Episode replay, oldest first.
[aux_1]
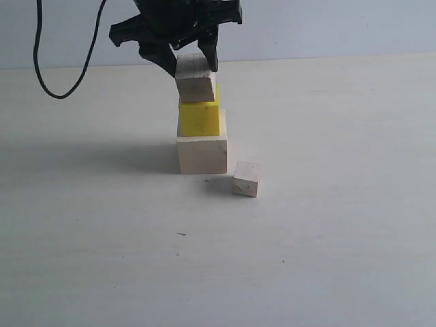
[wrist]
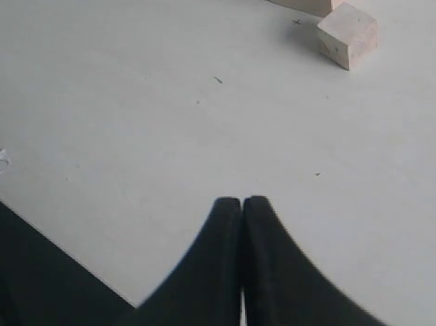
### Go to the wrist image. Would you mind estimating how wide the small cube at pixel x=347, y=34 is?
approximately 55 mm

